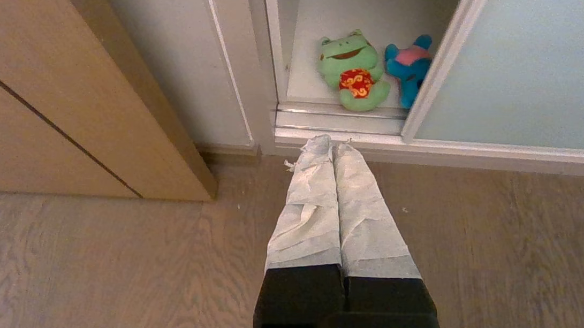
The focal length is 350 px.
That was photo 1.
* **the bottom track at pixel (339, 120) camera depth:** 0.762 meters
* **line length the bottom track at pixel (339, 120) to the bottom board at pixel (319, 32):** 0.250 meters
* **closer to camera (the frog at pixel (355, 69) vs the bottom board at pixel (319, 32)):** the frog
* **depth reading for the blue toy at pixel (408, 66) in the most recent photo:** 0.711 meters
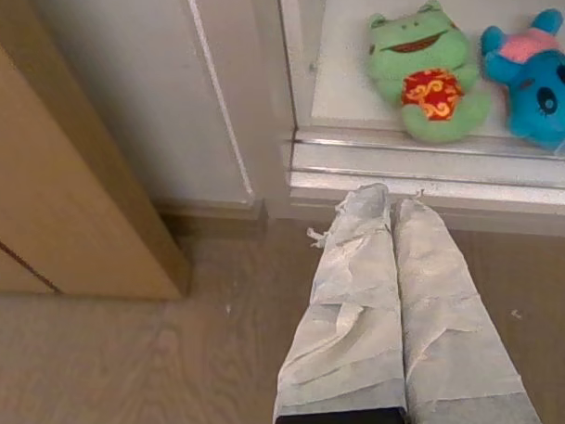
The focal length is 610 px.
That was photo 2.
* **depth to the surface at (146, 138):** 0.628 meters
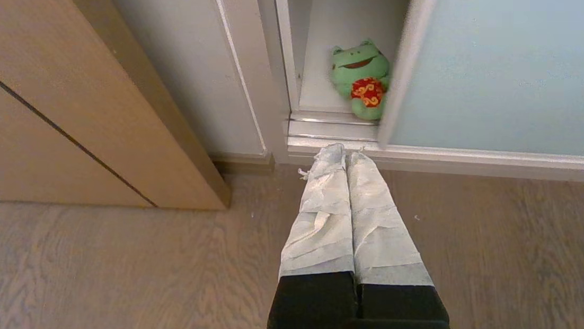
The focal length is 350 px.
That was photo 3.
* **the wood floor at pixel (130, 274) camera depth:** 0.725 meters
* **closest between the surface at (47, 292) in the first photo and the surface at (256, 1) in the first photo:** the surface at (256, 1) in the first photo
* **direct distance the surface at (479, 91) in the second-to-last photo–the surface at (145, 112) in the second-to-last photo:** 0.416 meters
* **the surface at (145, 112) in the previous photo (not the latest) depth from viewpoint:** 0.589 meters
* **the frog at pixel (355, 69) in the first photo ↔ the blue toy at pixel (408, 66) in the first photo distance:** 0.110 meters
